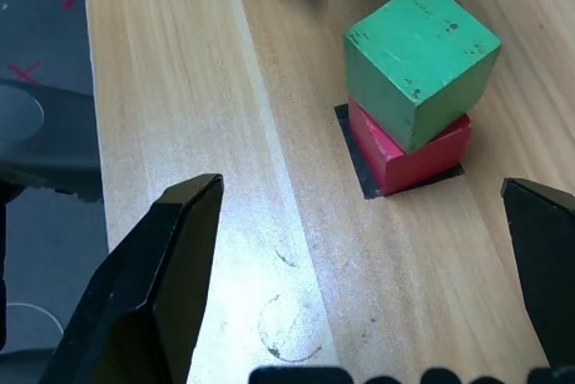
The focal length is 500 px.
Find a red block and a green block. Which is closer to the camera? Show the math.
Red block: at (396, 170), depth ≈ 21.2 cm
Green block: at (421, 57), depth ≈ 17.2 cm
Depths: 17.2 < 21.2
Answer: green block
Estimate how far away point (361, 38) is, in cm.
17.7
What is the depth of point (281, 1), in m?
0.29
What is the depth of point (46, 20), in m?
1.19
